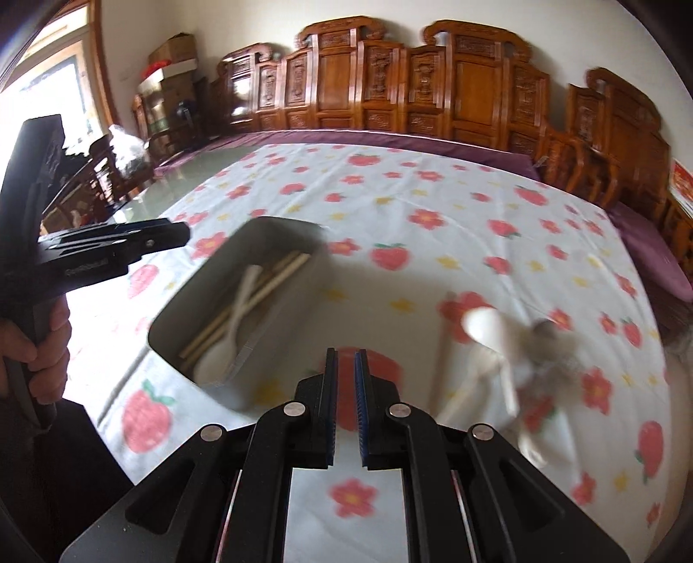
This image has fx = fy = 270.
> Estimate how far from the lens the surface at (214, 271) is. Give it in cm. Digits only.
28.3
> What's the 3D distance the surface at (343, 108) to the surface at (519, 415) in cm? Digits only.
144.2
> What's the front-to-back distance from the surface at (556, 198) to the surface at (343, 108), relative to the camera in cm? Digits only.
71.2
